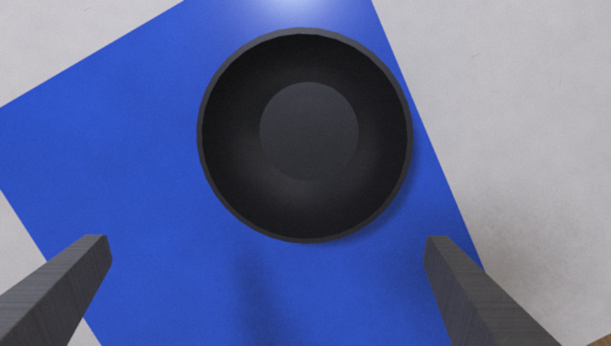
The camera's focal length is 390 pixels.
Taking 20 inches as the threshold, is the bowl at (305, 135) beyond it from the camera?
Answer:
no
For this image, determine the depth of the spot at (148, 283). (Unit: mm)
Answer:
277 millimetres
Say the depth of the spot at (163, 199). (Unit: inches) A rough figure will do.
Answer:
10 inches
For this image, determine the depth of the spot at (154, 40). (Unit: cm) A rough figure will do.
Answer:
23 centimetres
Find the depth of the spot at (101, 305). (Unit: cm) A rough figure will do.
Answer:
29 centimetres
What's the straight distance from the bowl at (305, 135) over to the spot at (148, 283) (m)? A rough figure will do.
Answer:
0.15 metres
